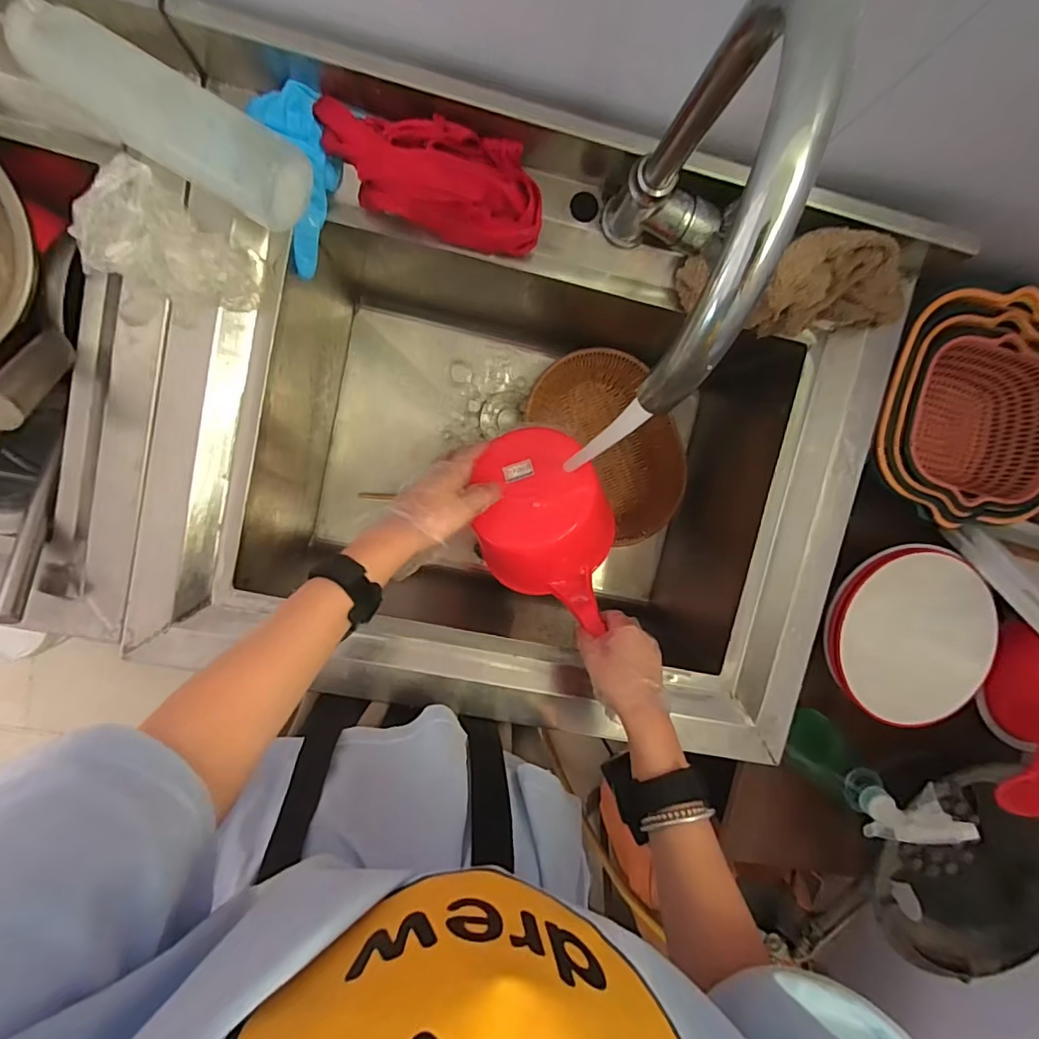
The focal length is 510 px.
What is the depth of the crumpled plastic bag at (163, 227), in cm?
44.9
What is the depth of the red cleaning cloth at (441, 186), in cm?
45.3
